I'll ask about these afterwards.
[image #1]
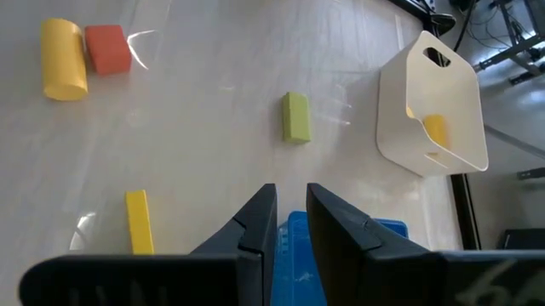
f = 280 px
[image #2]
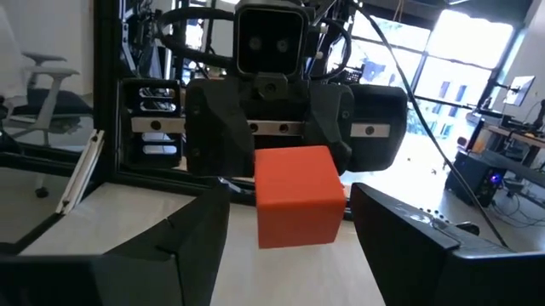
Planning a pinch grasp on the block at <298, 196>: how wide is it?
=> 3.0cm
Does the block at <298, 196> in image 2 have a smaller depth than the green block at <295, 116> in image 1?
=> yes
